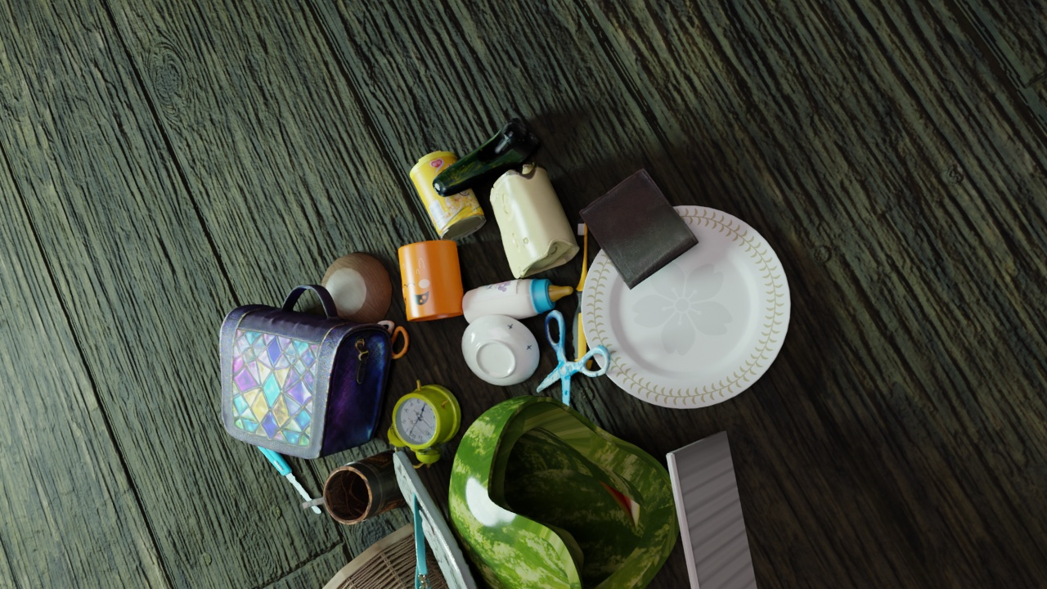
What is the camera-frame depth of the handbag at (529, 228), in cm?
92.3
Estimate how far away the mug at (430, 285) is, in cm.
100.7
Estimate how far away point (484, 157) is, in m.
0.930
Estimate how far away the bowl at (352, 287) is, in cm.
106.7
